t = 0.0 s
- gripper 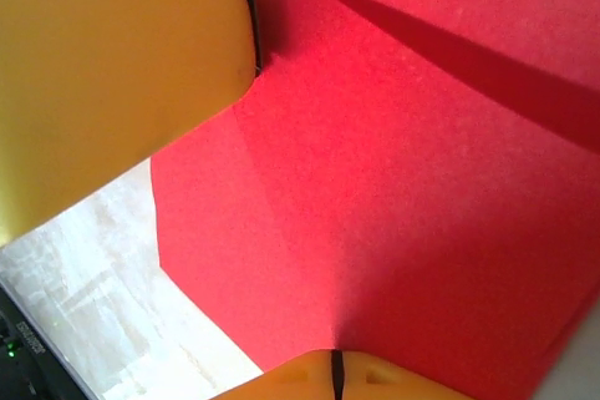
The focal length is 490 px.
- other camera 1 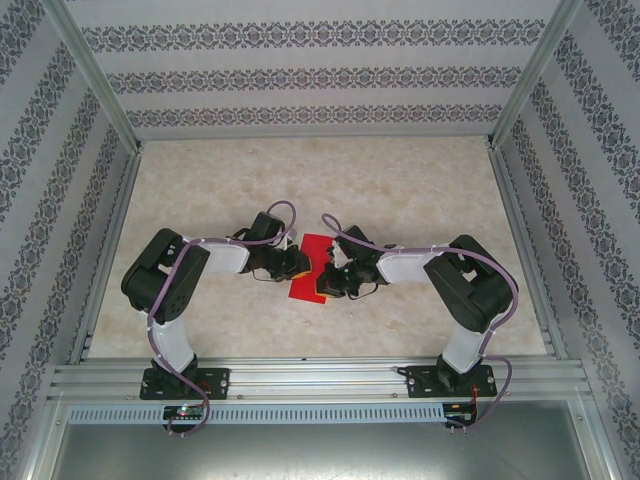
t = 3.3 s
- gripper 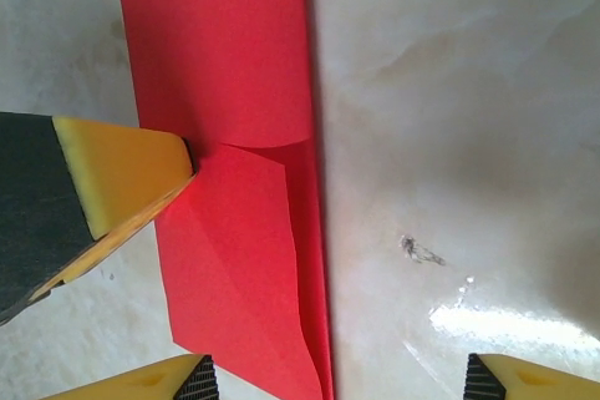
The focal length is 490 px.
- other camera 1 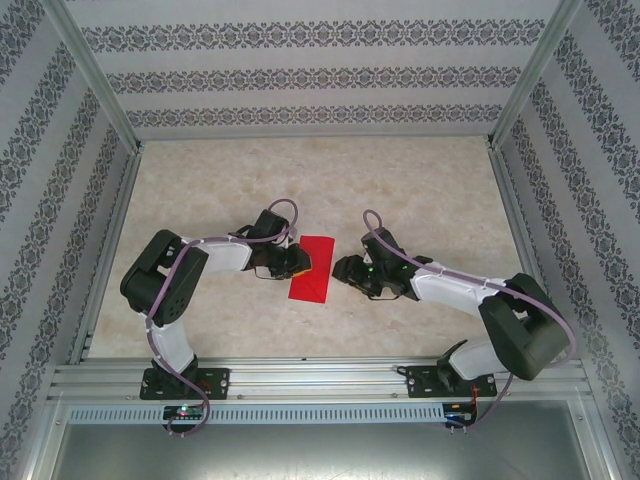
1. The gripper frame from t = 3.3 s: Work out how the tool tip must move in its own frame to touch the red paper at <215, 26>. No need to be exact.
38 mm to the left, 53 mm up and 89 mm forward
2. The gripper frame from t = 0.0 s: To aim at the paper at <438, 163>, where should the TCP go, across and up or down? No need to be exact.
12 mm to the right and 48 mm up
